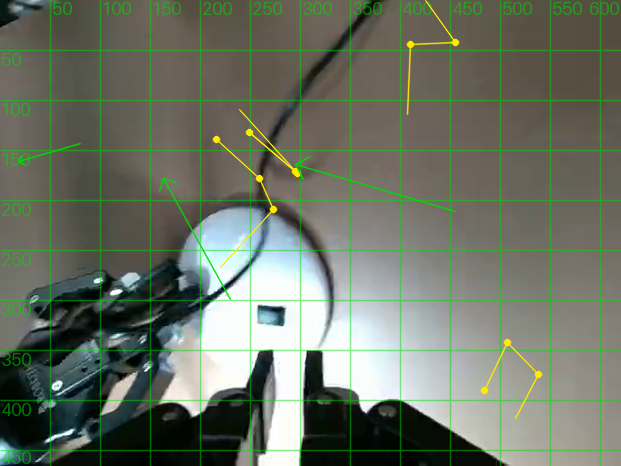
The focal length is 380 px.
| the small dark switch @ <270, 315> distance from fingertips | 13.2 cm |
